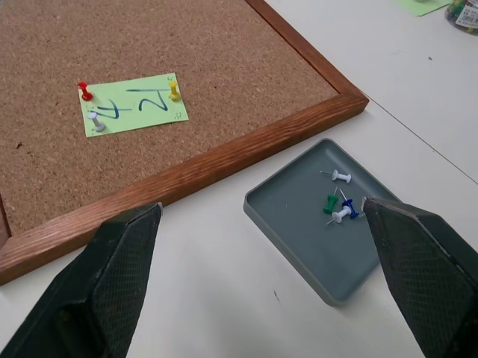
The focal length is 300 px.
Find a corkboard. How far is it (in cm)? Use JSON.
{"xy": [259, 89], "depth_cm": 25.1}
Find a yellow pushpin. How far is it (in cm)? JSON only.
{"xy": [175, 96], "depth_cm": 23.4}
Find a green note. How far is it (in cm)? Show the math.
Location: (130, 104)
Endpoints: (82, 112), (168, 97)
Size in pixels = √((168 - 82)² + (112 - 97)²) = 87 px
Actual size ≈ 6.5 cm
Distance from the camera = focal length · actual size / size in pixels = 300 · 6.5 / 87 = 22.4 cm
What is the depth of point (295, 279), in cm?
19.5
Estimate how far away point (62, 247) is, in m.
0.176
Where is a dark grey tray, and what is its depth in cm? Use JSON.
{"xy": [334, 256], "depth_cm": 20.2}
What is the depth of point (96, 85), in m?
0.234
